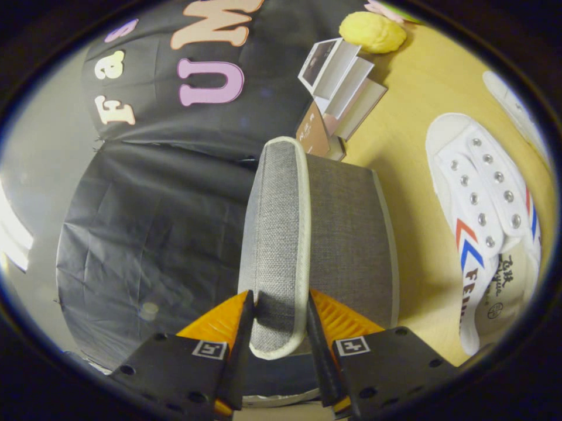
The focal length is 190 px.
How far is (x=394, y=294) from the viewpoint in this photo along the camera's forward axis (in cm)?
18.6

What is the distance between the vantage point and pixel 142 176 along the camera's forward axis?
903mm

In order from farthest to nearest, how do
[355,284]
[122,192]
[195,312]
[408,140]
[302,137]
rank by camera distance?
[122,192]
[195,312]
[302,137]
[408,140]
[355,284]

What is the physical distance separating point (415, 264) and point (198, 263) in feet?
2.803

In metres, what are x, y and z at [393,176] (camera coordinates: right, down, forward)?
(0.169, -0.061, 0.250)

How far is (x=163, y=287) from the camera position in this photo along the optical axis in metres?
0.702

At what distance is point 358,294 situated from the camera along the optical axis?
0.169 metres

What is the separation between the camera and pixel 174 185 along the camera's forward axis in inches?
36.97

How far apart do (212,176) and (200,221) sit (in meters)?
0.297

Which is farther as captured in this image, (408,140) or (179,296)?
(179,296)

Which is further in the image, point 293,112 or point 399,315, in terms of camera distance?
point 293,112

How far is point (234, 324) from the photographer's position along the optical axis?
3.42 inches

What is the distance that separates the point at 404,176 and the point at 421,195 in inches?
1.80

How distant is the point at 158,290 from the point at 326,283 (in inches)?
34.51

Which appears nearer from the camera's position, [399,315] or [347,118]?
[399,315]

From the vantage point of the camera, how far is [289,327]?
107 millimetres

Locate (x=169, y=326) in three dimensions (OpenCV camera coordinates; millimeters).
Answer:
(-519, 610, 615)

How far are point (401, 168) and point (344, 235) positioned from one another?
0.154 metres

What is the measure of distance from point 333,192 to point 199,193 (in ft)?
2.924

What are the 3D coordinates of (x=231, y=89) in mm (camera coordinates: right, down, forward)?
(-221, -631, 684)

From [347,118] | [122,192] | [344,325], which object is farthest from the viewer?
[122,192]

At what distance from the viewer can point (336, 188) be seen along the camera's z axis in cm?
22.5

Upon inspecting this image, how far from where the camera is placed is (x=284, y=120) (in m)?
0.841
